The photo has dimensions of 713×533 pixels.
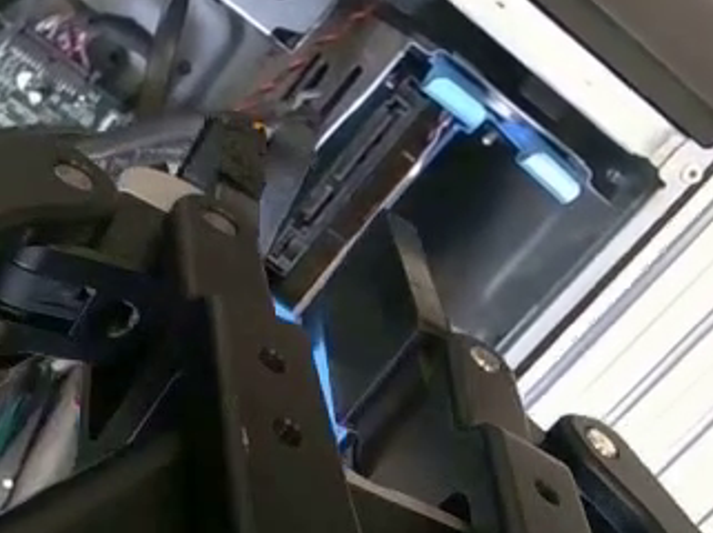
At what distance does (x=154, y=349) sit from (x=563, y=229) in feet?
0.547

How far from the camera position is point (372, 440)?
128 mm

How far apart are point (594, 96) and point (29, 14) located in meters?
0.221

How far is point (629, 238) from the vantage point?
0.219m

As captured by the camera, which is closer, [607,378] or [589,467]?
[589,467]

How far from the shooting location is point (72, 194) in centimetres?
10.2

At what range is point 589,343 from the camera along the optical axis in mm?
424

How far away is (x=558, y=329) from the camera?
226mm

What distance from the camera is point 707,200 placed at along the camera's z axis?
40.1 centimetres

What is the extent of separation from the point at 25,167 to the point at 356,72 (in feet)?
0.478

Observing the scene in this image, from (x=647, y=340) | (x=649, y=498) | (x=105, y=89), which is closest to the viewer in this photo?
(x=649, y=498)

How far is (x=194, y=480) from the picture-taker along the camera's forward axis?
0.080 m

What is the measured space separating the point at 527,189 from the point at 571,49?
0.085m

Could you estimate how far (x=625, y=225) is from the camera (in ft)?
0.718

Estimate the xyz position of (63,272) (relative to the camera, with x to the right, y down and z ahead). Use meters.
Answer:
(-0.034, 0.001, 0.098)

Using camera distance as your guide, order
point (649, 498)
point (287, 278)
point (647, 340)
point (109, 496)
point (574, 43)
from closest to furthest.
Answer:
point (109, 496), point (649, 498), point (574, 43), point (287, 278), point (647, 340)

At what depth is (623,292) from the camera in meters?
0.413

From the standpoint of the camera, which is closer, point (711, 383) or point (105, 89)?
point (105, 89)

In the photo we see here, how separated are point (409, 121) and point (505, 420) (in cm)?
11.8

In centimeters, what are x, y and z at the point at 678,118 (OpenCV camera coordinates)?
(7.3, -3.4, 20.6)

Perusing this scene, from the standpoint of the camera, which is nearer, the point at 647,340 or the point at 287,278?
the point at 287,278

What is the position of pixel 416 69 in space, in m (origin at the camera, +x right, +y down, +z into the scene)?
(0.014, -0.048, 0.215)
